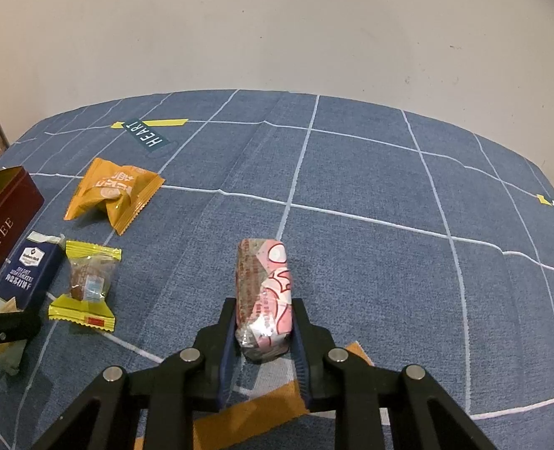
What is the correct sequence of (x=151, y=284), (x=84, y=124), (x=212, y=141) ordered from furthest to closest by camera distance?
1. (x=84, y=124)
2. (x=212, y=141)
3. (x=151, y=284)

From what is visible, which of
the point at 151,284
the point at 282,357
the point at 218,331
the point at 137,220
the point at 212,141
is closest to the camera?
the point at 218,331

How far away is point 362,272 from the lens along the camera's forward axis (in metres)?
0.144

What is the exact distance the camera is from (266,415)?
9.0 cm

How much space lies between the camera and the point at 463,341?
108mm

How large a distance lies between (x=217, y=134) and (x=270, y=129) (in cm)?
5.8

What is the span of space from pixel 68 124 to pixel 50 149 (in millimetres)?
111

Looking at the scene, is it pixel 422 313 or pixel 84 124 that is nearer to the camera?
pixel 422 313

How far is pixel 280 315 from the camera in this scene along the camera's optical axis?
9.6 centimetres

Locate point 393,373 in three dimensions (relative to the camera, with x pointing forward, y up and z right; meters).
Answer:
(0.067, -0.047, 0.038)

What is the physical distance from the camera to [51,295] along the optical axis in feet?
0.410

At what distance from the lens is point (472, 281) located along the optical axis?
5.32 inches

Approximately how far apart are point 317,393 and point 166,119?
1.142ft

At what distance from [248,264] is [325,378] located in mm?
59

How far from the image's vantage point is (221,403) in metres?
0.059

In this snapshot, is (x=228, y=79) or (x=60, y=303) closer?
(x=60, y=303)

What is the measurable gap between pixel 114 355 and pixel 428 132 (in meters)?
0.386

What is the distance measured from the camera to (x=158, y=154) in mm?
240

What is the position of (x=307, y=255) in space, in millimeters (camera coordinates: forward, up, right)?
(153, -18, 18)

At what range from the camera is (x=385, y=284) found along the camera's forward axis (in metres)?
0.138

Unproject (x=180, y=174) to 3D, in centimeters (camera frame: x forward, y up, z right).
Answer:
(21.3, 4.6, -8.5)

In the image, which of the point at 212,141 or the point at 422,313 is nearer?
the point at 422,313

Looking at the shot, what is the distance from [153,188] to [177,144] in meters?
0.078
